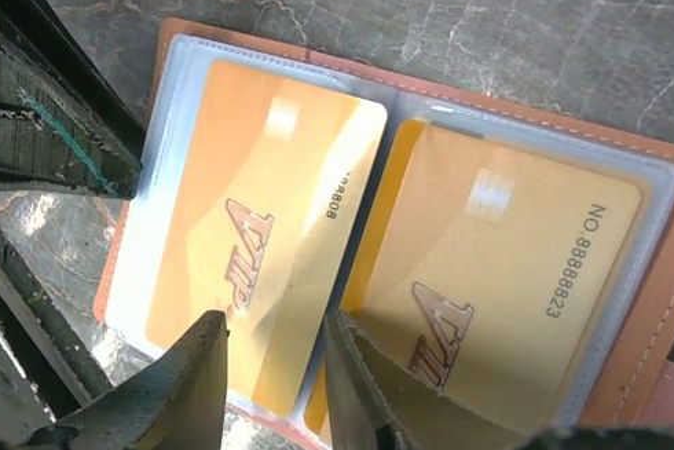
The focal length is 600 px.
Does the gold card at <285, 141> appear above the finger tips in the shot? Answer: yes
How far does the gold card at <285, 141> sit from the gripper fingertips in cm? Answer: 4.7 cm
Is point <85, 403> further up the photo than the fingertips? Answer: no
